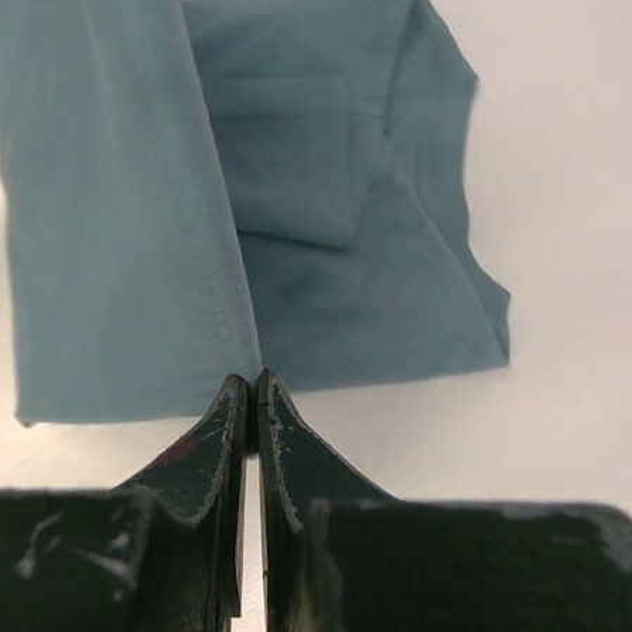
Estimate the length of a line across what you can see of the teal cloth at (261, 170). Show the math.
Physical size ≈ 27.7 cm
Edge pixels: (8, 200), (464, 147)
Size in the image = sqrt((464 - 8)^2 + (200 - 147)^2) = 459 px
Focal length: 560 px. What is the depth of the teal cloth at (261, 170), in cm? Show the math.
Distance = focal length * physical size / size in the image = 560 * 27.7 / 459 = 33.8 cm
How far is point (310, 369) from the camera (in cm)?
31.8
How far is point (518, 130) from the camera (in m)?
0.346
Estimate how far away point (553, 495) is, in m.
0.317
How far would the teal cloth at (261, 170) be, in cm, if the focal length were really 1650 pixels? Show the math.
Distance = focal length * physical size / size in the image = 1650 * 27.7 / 459 = 99.6 cm
